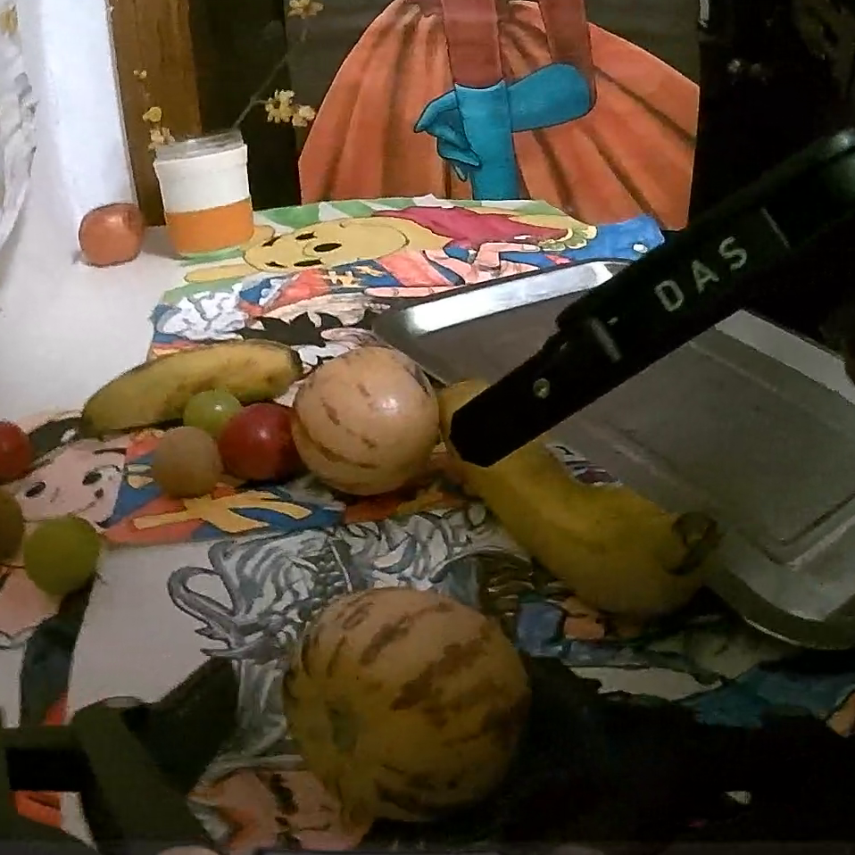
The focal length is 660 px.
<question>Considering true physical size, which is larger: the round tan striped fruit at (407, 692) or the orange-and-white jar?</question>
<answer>orange-and-white jar</answer>
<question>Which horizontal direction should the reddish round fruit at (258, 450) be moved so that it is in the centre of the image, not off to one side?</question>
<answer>right</answer>
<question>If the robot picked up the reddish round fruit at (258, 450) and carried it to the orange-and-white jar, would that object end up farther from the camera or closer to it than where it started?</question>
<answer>farther</answer>
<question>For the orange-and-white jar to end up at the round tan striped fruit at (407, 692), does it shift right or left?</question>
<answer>right</answer>
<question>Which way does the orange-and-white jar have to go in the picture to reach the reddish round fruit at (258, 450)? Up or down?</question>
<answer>down</answer>
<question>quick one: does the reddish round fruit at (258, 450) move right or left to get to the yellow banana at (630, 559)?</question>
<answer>right</answer>
